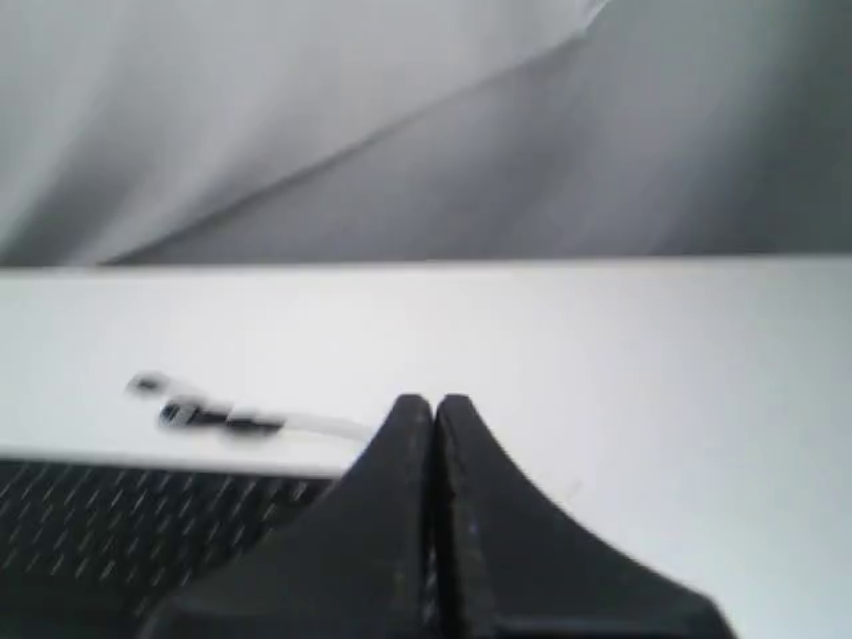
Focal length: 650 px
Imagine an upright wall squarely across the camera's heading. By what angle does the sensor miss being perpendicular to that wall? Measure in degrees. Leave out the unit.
54
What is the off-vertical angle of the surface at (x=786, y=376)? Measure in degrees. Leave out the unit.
90
